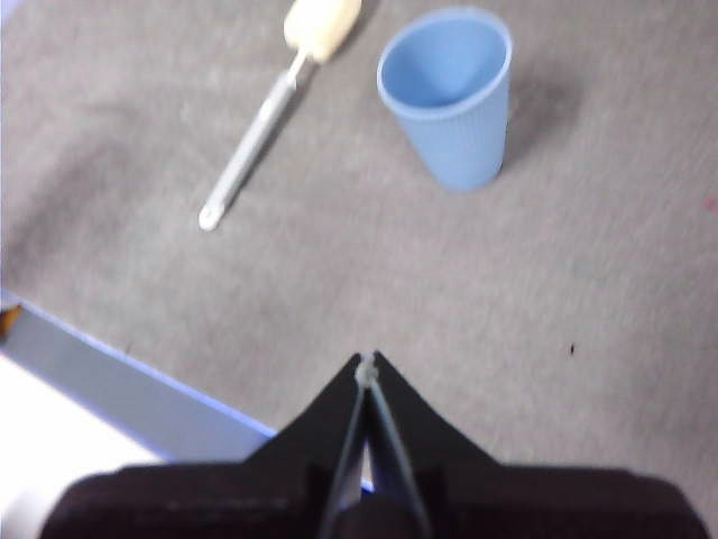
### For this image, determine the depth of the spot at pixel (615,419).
~0.299 m

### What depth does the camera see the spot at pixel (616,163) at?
~0.359 m

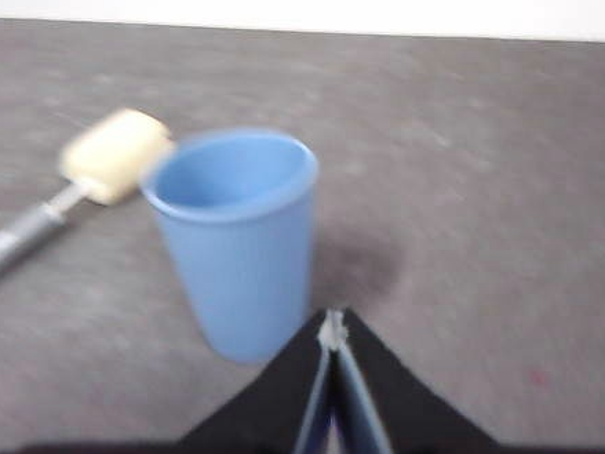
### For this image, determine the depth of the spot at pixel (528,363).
~0.319 m

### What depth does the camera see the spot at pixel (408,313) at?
~0.358 m

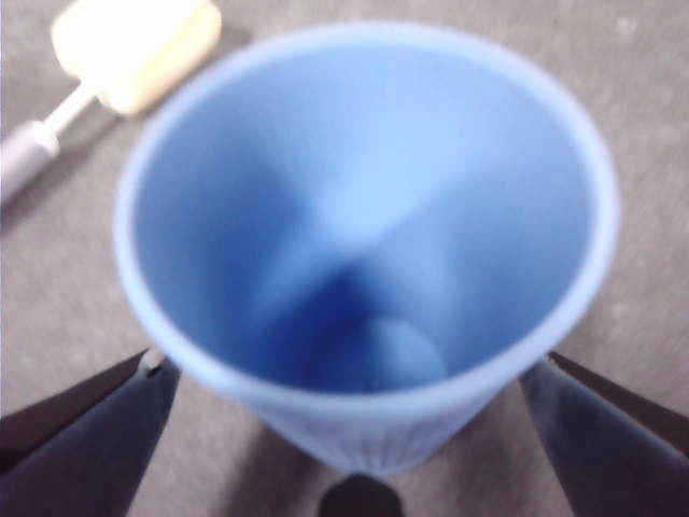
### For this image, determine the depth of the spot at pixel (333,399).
~0.061 m

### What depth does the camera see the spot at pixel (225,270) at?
~0.111 m

